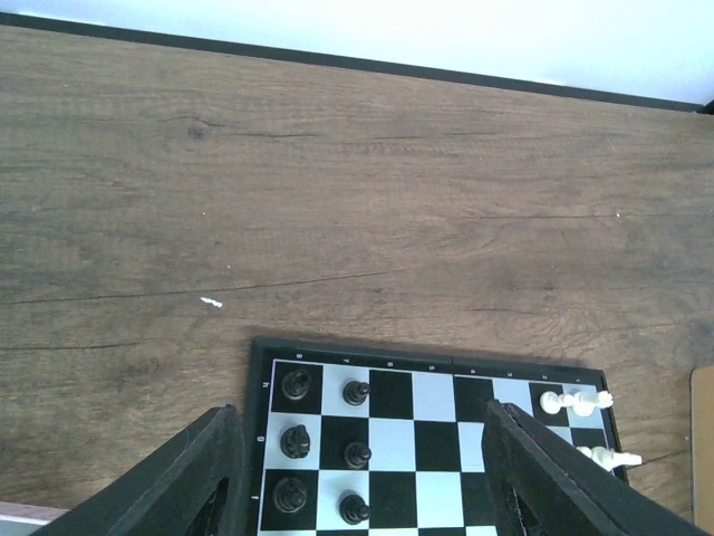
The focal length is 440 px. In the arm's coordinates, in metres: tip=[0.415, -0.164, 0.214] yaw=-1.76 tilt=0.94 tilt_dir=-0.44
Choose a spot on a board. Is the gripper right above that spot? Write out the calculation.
Board: pixel (420, 419)
Where the gripper would land: (263, 469)
Error right in the image ≈ 0.101 m
Error up in the image ≈ 0.031 m
Image right, in the arm's axes = (cos(yaw), sin(yaw)) = (cos(-1.76), sin(-1.76)) = (-0.188, -0.982)
Image up, in the arm's axes = (-sin(yaw), cos(yaw)) = (0.982, -0.188)
Move = error right × image right + error up × image up = 0.101 × (-0.188, -0.982) + 0.031 × (0.982, -0.188) = (0.011, -0.105) m
Target = tip + move = (0.415, -0.164) + (0.011, -0.105) = (0.426, -0.269) m
Distance to move = √(0.011² + (-0.105)²) = 0.106 m
Lined up (within 0.02 m)? 0.106 ≥ 0.02, so no
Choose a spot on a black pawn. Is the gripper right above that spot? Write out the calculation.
Black pawn: pixel (353, 508)
Where the gripper would land: (263, 469)
Error right in the image ≈ 0.052 m
Error up in the image ≈ -0.022 m
Image right, in the arm's axes = (cos(yaw), sin(yaw)) = (cos(-1.76), sin(-1.76)) = (-0.188, -0.982)
Image up, in the arm's axes = (-sin(yaw), cos(yaw)) = (0.982, -0.188)
Move = error right × image right + error up × image up = 0.052 × (-0.188, -0.982) + (-0.022) × (0.982, -0.188) = (-0.031, -0.047) m
Target = tip + move = (0.415, -0.164) + (-0.031, -0.047) = (0.384, -0.211) m
Distance to move = √((-0.031)² + (-0.047)²) = 0.056 m
Lined up (within 0.02 m)? 0.056 ≥ 0.02, so no
